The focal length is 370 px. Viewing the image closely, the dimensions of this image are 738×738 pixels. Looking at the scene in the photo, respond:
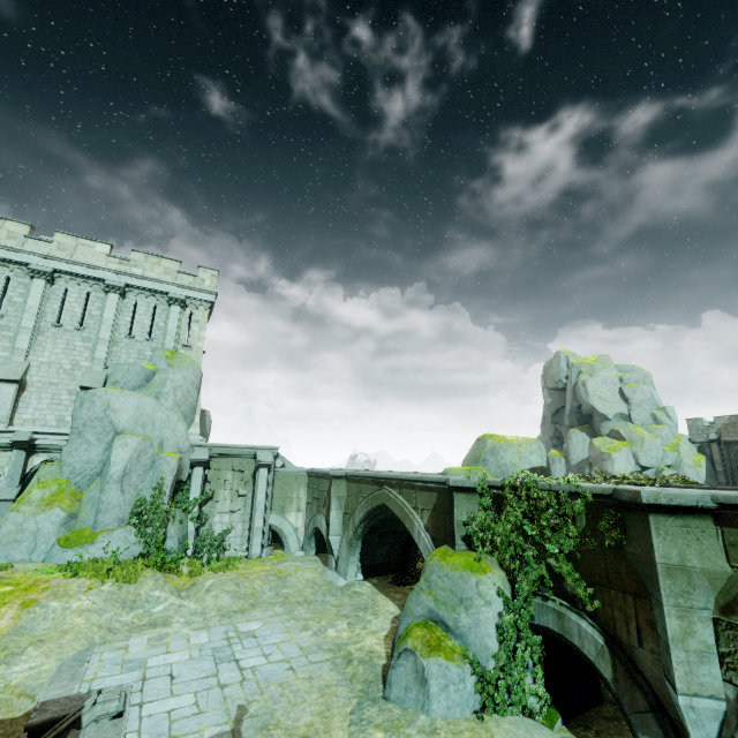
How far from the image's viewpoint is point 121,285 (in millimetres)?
20531

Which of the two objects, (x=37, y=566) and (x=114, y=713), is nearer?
(x=114, y=713)

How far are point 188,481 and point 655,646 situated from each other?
1964 cm

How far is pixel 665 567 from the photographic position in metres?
6.22

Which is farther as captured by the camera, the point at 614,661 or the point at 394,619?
the point at 394,619

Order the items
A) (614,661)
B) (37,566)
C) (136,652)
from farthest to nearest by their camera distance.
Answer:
(37,566), (136,652), (614,661)

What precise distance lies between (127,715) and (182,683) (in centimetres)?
140

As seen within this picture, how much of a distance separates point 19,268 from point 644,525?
2722 cm

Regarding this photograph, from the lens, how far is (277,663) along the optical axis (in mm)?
10117

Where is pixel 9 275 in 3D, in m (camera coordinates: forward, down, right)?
(18.73, -4.77, -18.24)

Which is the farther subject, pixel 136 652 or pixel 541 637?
pixel 136 652

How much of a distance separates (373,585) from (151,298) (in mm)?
19616

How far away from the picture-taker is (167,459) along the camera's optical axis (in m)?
18.0

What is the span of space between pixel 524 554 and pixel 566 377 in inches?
1786

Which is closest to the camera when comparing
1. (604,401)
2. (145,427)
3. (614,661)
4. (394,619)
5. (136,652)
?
(614,661)

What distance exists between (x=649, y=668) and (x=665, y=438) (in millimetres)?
37944

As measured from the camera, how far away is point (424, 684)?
7.94m

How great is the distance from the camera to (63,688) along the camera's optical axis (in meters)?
8.72

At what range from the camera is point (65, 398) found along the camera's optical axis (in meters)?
18.5

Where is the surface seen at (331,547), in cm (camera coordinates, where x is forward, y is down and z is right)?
(1861, 898, -189)

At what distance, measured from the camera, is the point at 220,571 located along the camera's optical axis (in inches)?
719

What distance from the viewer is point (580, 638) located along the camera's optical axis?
7527mm

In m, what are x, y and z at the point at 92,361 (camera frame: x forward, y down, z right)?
(19.45, -0.40, -14.56)
